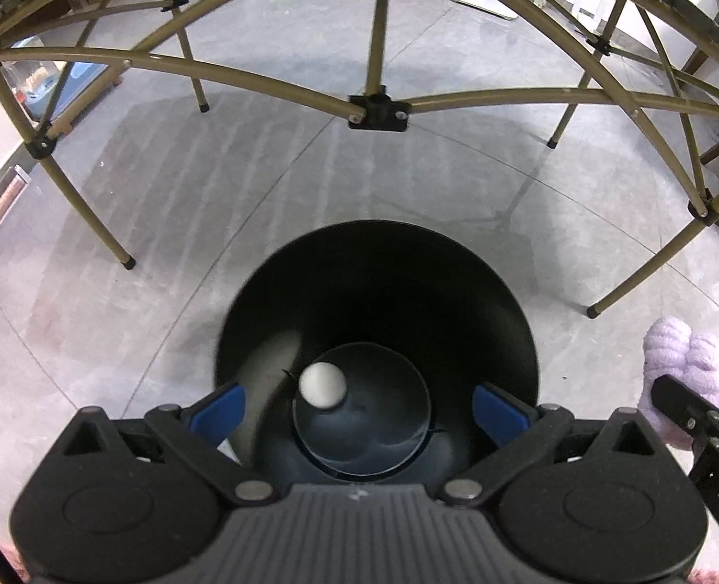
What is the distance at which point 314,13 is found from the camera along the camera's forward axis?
3.221 feet

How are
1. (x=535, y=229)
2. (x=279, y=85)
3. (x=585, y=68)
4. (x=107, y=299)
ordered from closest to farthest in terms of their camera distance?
1. (x=585, y=68)
2. (x=279, y=85)
3. (x=107, y=299)
4. (x=535, y=229)

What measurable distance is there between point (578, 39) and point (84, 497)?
1982mm

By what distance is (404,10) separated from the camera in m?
1.023

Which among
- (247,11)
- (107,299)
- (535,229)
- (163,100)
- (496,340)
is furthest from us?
(247,11)

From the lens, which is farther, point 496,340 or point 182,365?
point 182,365

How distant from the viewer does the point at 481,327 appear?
29.1 centimetres

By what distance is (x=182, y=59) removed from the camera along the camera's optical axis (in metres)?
0.211

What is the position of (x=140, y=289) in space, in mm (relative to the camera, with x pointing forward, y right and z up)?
(535, -378, 7)

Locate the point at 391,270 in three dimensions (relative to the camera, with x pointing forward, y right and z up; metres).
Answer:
(0.319, 0.028, 0.019)

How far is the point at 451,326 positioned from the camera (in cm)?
33.9

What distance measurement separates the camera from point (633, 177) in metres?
0.717

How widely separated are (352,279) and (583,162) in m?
0.742

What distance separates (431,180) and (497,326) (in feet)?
1.470

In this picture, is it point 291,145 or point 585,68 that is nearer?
point 585,68

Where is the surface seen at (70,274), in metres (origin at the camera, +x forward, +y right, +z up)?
(0.541, -0.576, 0.039)

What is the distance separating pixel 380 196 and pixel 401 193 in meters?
0.039

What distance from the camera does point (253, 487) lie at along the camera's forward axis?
0.198ft

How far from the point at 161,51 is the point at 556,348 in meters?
1.415

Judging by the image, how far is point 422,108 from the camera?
26.2cm

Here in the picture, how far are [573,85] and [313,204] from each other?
1.005m

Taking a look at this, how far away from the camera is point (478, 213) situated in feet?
2.037

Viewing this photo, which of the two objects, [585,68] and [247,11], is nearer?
[585,68]
